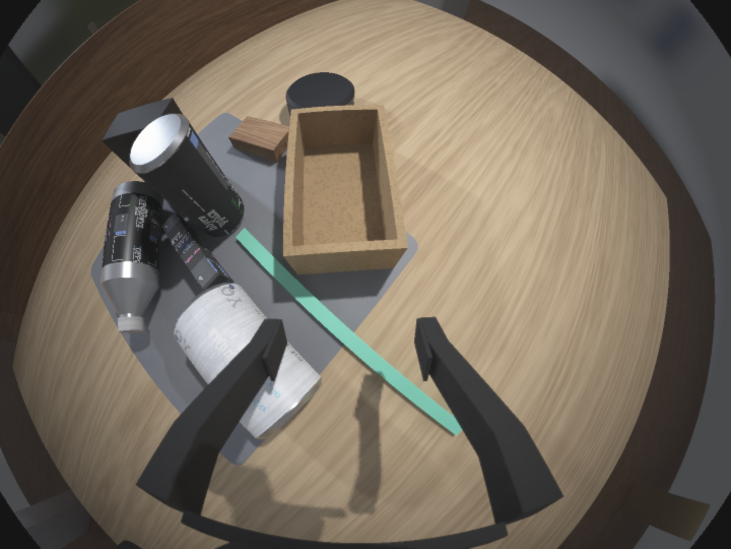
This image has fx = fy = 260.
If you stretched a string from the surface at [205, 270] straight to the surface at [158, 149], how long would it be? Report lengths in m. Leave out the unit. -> 0.115
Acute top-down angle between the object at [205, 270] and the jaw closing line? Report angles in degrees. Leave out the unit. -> 44
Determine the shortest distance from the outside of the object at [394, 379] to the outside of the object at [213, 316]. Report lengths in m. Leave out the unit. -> 0.032
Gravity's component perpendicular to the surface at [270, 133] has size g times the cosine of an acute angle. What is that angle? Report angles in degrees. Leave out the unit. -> 0
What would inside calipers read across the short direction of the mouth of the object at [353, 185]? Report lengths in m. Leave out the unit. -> 0.078
